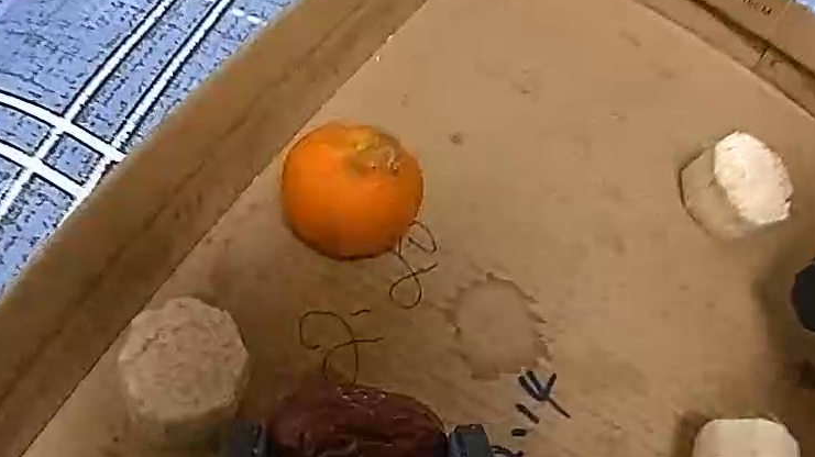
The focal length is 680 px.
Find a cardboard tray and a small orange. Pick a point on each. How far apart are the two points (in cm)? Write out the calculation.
Cardboard tray: at (549, 45), depth ≈ 22.4 cm
Small orange: at (353, 185), depth ≈ 14.6 cm
Difference across the image ≈ 9.2 cm
Depth difference = 22.4 - 14.6 = 7.8 cm
Straight-line distance = √(difference across the image² + depth difference²) = √(9.2² + 7.8²) = 12.1 cm
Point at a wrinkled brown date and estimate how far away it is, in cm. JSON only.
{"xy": [336, 437], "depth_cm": 11.4}
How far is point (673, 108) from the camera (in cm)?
22.0
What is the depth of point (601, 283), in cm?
17.3
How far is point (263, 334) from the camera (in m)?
0.151
